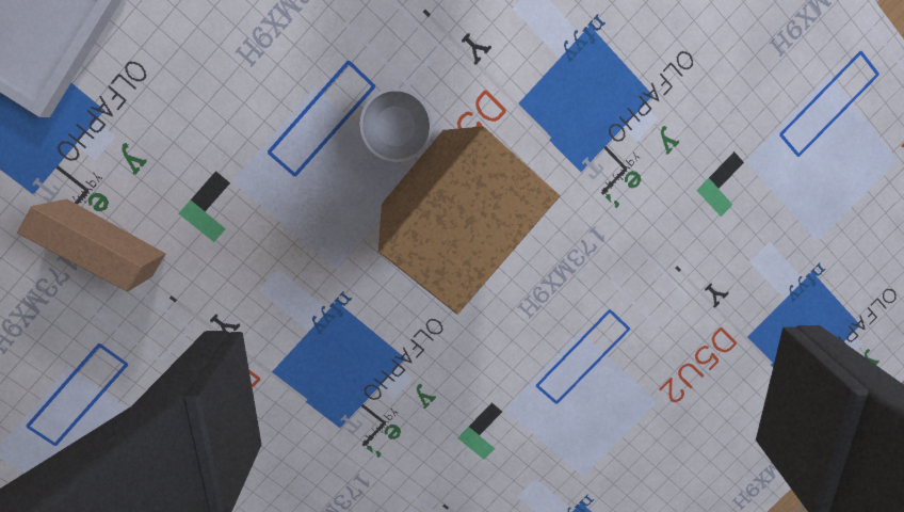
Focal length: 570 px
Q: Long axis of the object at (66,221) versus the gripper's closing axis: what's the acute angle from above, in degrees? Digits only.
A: 34
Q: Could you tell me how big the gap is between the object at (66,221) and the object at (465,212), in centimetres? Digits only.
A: 17.6
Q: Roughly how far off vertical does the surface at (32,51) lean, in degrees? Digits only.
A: 90
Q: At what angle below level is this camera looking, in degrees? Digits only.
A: 76
